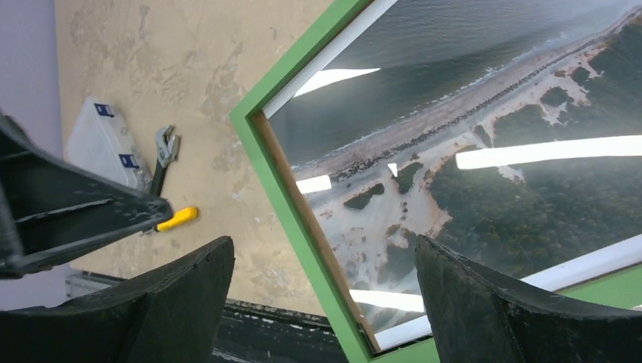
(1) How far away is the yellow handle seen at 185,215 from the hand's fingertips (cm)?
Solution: 38.0
